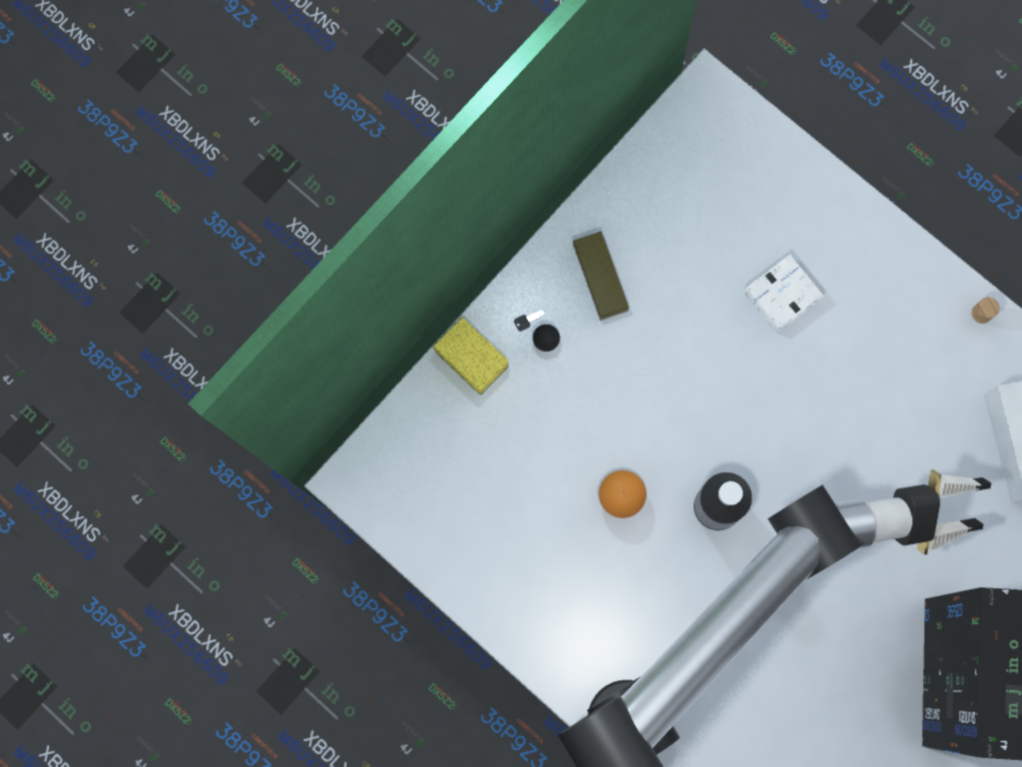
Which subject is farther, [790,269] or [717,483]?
[790,269]

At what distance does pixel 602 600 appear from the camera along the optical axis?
7.421 ft

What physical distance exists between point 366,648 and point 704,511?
1.129 meters

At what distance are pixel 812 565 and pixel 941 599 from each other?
0.853 ft

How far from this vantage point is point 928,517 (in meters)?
2.086

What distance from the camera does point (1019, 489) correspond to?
7.288 feet

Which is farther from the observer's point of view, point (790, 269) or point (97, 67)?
point (97, 67)

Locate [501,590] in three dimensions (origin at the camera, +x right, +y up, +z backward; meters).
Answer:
(-0.013, -0.290, -2.268)

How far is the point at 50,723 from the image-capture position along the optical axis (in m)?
3.102

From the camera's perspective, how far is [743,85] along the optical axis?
239.0 cm

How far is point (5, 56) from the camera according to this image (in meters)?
3.344

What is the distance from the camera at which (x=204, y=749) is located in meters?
3.086

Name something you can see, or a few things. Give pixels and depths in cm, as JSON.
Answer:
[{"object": "cylinder", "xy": [985, 310], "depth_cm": 228.2}, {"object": "block", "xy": [600, 276], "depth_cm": 231.9}]

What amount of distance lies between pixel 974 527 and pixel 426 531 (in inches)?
29.39

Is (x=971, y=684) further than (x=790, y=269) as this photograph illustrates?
No

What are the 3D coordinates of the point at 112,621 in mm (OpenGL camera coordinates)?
(-771, -460, -3133)

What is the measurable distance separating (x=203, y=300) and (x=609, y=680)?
137.8 cm

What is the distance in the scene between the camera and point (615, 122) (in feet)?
8.029
